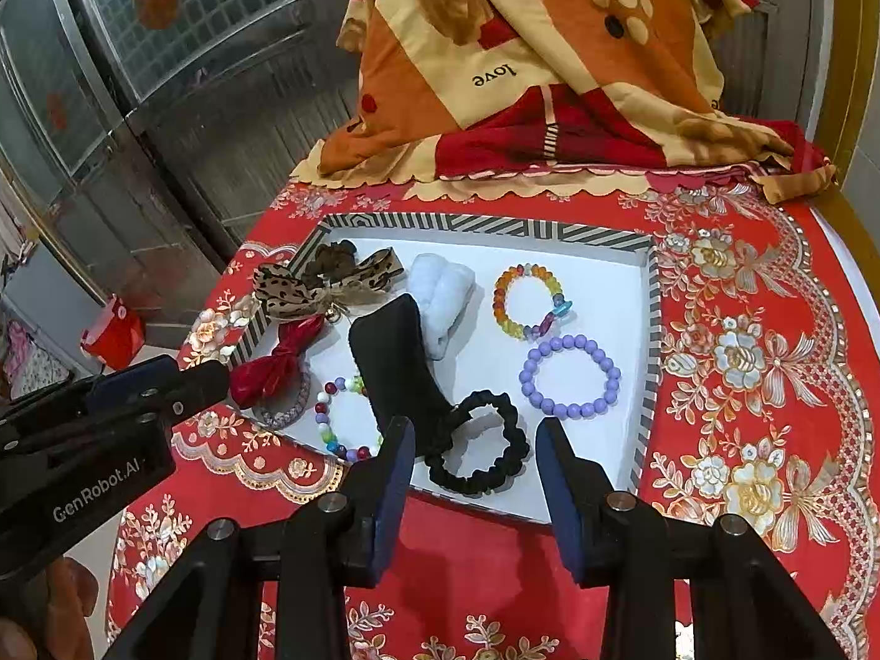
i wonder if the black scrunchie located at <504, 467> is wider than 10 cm no
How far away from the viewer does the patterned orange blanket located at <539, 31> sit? 36.8 cm
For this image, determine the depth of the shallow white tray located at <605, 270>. 31.1 cm
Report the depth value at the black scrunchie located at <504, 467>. 22.5 cm
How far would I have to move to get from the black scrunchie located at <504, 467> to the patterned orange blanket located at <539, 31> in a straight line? 48.7 cm
